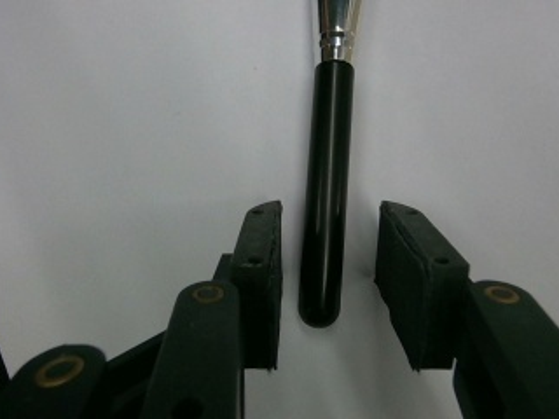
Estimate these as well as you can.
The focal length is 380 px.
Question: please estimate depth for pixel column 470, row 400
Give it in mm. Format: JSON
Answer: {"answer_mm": 65}

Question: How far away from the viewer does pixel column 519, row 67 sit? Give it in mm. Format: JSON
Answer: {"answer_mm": 119}

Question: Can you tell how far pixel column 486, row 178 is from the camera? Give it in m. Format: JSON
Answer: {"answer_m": 0.114}

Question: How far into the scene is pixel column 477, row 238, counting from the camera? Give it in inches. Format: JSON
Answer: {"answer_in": 4.4}

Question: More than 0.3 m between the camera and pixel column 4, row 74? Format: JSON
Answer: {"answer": false}

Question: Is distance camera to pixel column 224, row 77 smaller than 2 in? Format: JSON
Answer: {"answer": false}

